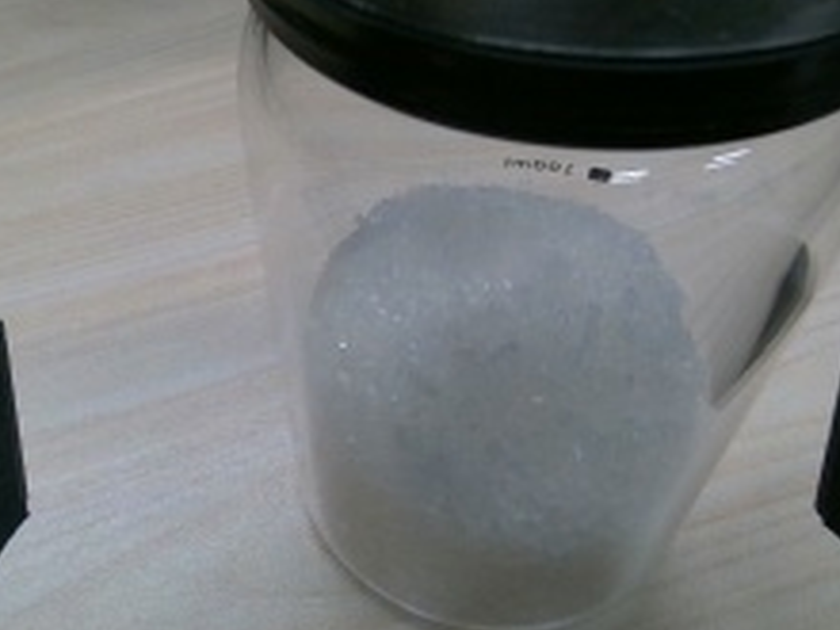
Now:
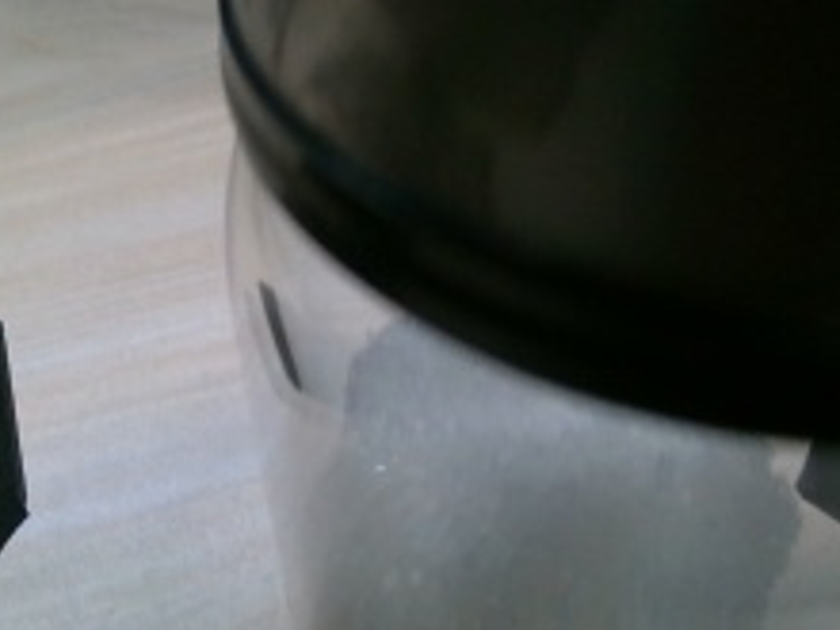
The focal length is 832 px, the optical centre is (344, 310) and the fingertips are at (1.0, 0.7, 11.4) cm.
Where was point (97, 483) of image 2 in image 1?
[125, 377]
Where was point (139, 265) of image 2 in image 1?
[157, 200]
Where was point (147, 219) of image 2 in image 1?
[162, 162]
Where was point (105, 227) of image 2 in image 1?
[125, 169]
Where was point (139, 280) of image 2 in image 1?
[157, 213]
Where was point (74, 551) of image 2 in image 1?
[107, 433]
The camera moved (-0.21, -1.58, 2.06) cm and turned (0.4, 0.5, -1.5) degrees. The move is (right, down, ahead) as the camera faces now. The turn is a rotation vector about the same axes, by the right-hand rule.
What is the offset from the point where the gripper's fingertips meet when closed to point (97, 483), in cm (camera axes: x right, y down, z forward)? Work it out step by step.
In image 1: (125, 377)
Lens distortion: small
With the camera's turn undone = (125, 377) rotated by (-0.4, -0.5, 1.5) degrees = (115, 377)
Parallax in y = 377 - 483 = -106 px
Pixels from centre = 377 - 310 = 67 px
Depth = (focal length * move down - pixels from centre * move ahead) / parallax = (832 * (-1.58) - 67 * 2.06) / (-106) = (-1314.56 - 138.02) / (-106) = -1452.58 / (-106) = 13.7 cm
Right of the camera = (x - centre x) * depth / focal length = (97 - 344) * 13.7 / 832 = -4.1 cm
Down from the camera = (y - centre y) * depth / focal length = (483 - 310) * 13.7 / 832 = 2.8 cm
From the fingertips = (right, down, depth) - fingertips = (-4.1, 2.8, 13.7) - (1.0, 0.7, 11.4) = (-5.1, 2.1, 2.3) cm
Would the fingertips close on that exact spot? no
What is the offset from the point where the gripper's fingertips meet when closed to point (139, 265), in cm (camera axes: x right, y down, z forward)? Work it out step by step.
In image 1: (157, 200)
Lens distortion: small
With the camera's turn undone = (157, 200) rotated by (-0.4, -0.5, 1.5) degrees = (152, 201)
Parallax in y = 201 - 265 = -64 px
Pixels from centre = 201 - 310 = -109 px
Depth = (focal length * move down - pixels from centre * move ahead) / parallax = (832 * (-1.58) - (-109) * 2.06) / (-64) = (-1314.56 - (-224.54)) / (-64) = -1090.02 / (-64) = 17.0 cm
Right of the camera = (x - centre x) * depth / focal length = (139 - 344) * 17.0 / 832 = -4.2 cm
Down from the camera = (y - centre y) * depth / focal length = (265 - 310) * 17.0 / 832 = -0.9 cm
From the fingertips = (right, down, depth) - fingertips = (-4.2, -0.9, 17.0) - (1.0, 0.7, 11.4) = (-5.2, -1.6, 5.6) cm
Would the fingertips close on that exact spot? no
